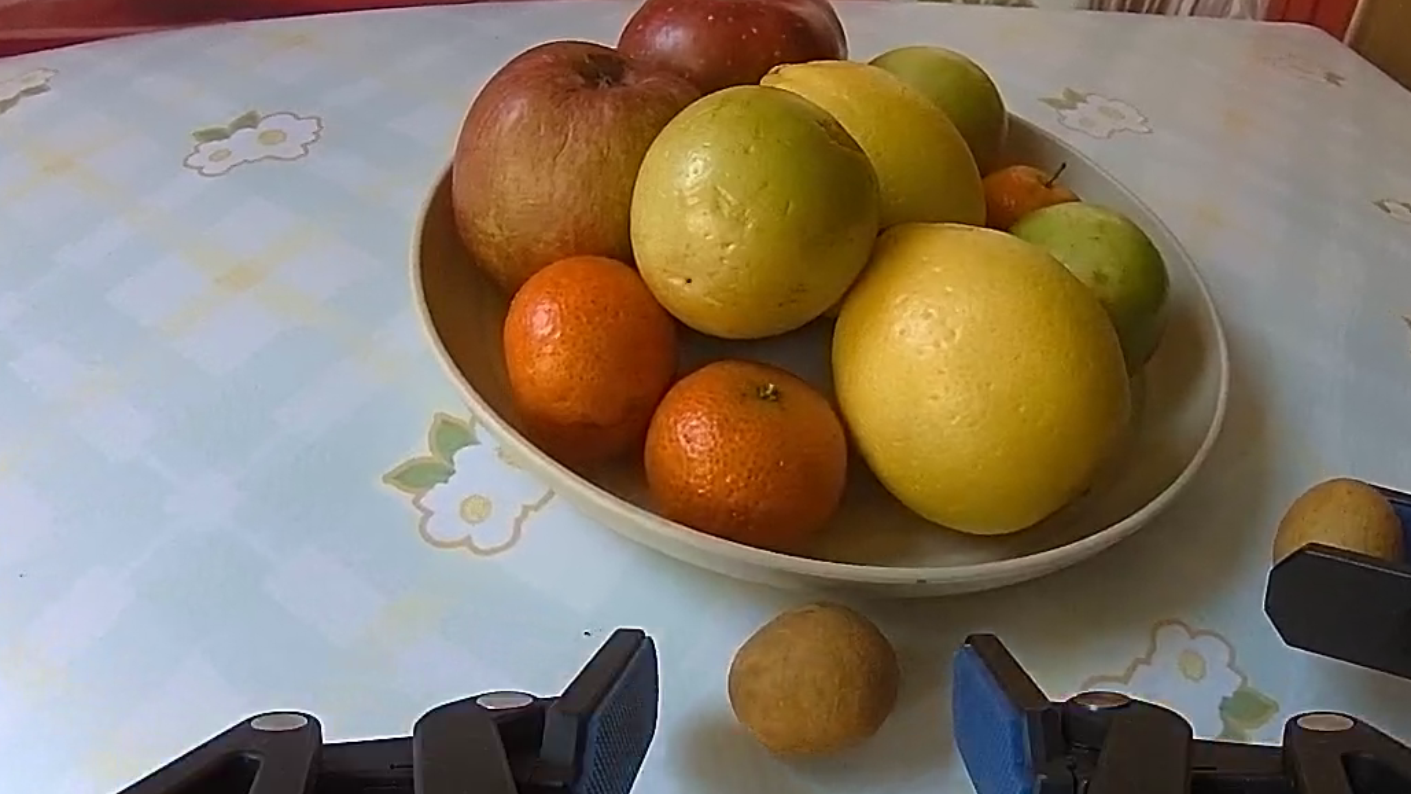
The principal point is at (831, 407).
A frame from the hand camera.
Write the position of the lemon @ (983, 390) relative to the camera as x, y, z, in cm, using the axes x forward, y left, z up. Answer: (17.9, -3.2, 0.3)
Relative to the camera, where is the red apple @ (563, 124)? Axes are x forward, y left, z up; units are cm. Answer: (20.6, 4.9, 6.0)
